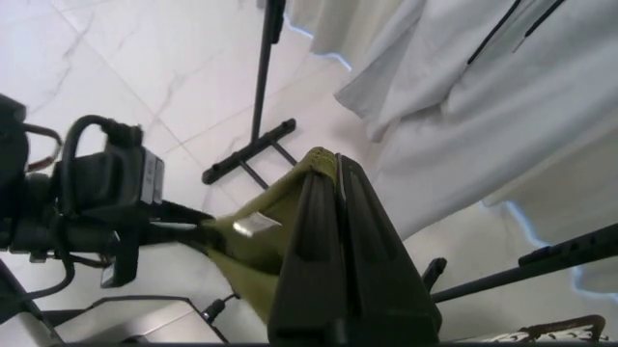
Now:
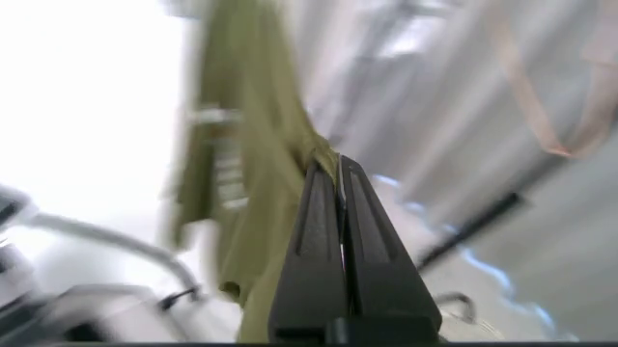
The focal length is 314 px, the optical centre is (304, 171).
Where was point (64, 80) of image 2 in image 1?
[60, 42]
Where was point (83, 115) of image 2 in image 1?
[87, 84]
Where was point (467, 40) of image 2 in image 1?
out of view
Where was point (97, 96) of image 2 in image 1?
[100, 61]
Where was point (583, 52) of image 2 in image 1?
out of view
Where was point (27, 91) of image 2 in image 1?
[19, 57]
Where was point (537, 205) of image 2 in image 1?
out of view
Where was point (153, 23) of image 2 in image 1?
out of view
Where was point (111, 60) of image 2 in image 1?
[112, 16]
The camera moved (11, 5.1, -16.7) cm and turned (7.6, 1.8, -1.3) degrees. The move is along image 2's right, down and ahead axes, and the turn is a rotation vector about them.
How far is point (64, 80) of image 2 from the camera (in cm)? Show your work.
Match in image 1: (60, 42)
Lens distortion: small
Corrected for the turn = (60, 42) rotated by (-7.6, -1.8, 1.3) degrees = (58, 81)
Shift in x = 58 − 64 = -6 px, too small to triangulate
Estimated depth ≈ 134.3 cm
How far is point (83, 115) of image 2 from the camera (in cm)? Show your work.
Match in image 1: (87, 84)
Lens distortion: small
Corrected for the turn = (87, 84) rotated by (-7.6, -1.8, 1.3) degrees = (80, 121)
Shift in y = 121 − 115 = 6 px, too small to triangulate
Estimated depth ≈ 126.1 cm
